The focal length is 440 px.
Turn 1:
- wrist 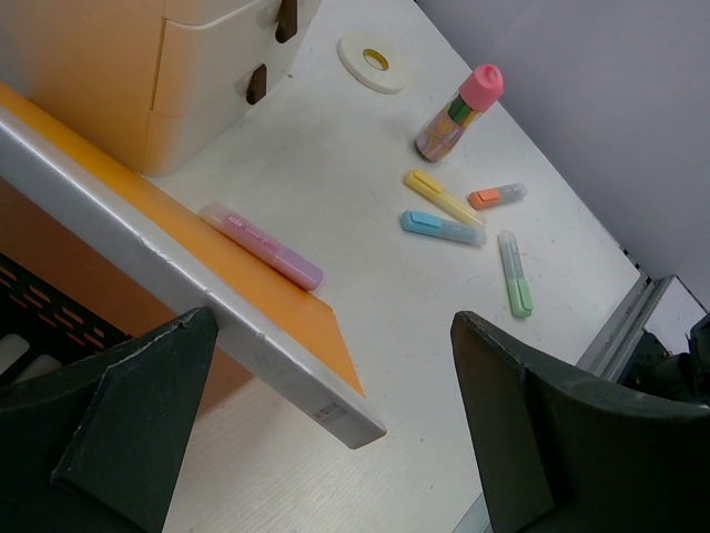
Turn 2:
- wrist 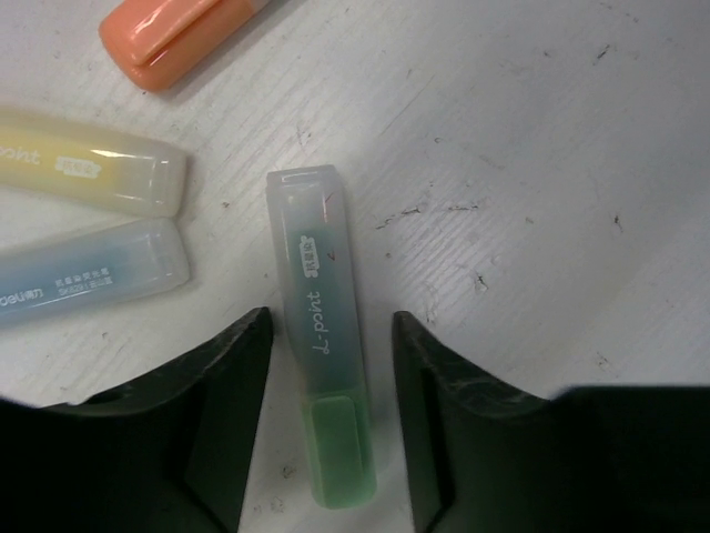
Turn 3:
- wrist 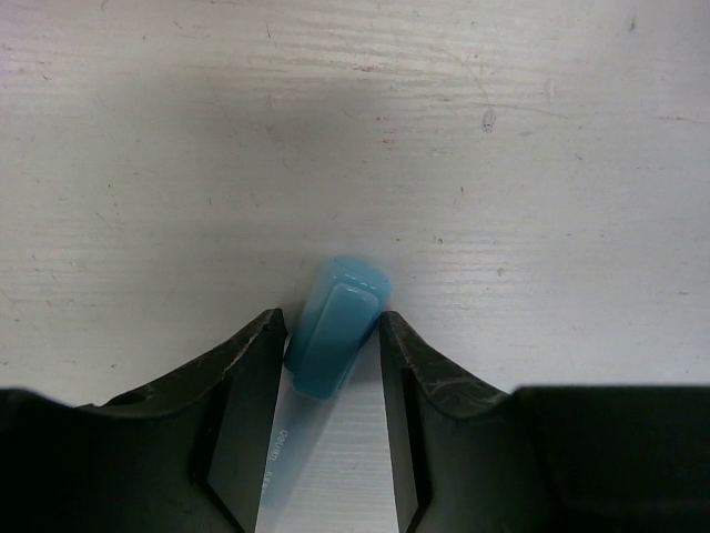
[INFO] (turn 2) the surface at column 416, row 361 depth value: 9.9 cm
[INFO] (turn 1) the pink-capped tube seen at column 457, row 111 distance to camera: 51.0 cm
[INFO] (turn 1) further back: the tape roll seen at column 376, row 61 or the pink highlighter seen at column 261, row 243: the tape roll
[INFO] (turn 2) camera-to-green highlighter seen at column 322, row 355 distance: 14.0 cm
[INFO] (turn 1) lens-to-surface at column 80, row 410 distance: 7.9 cm
